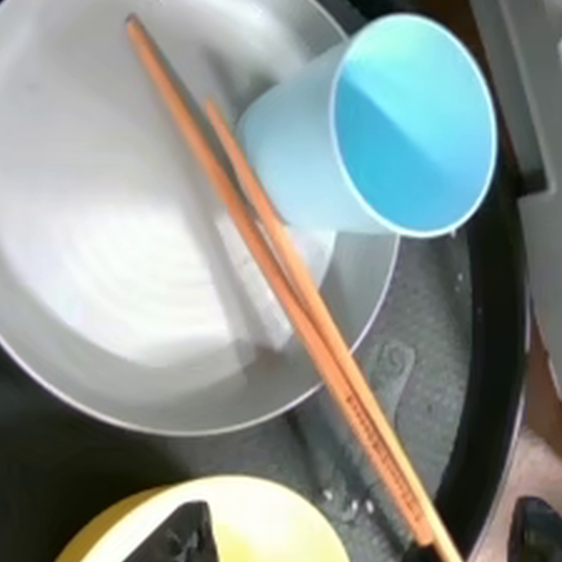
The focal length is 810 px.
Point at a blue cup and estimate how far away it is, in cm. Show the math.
Location: (370, 138)
Endpoints: (281, 211), (484, 79)
Size in pixels = √((484 − 281)² + (211 − 79)²) = 242 px
Physical size ≈ 9.0 cm
Distance from the camera = focal length × physical size / size in pixels = 810 × 9.0 / 242 = 30.1 cm
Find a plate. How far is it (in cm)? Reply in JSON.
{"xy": [121, 293], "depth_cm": 30.2}
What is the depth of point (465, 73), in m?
0.300
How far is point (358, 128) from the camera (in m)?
0.312
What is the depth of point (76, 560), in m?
0.273
